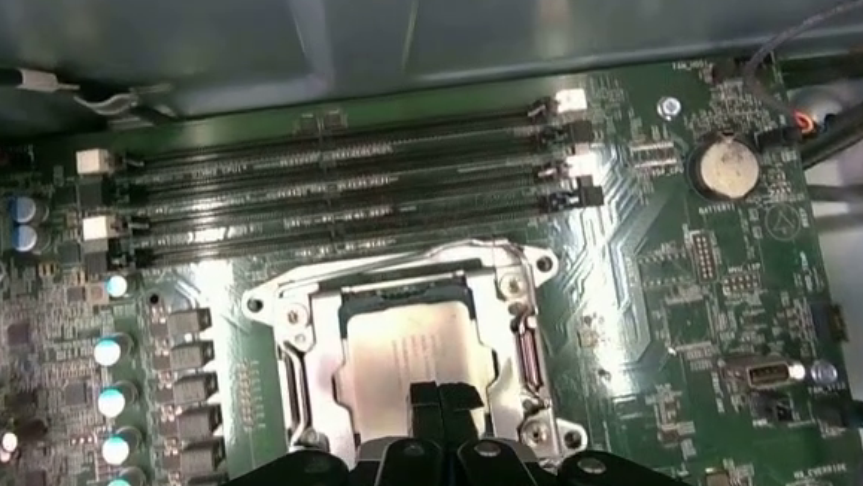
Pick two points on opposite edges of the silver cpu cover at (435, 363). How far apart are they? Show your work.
True size ≈ 8.1 cm
Edges: (283, 387), (540, 347)
Size in the image = sqrt((540 - 283)^2 + (387 - 347)^2) = 260 px
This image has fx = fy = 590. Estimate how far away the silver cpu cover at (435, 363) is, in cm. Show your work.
Depth = focal length * true size / size in the image = 590 * 8.1 / 260 = 18.4 cm
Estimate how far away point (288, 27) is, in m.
0.145
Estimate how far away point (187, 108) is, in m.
0.193
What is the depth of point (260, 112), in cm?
19.6
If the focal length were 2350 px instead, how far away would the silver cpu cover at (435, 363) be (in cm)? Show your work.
Depth = focal length * true size / size in the image = 2350 * 8.1 / 260 = 73.2 cm
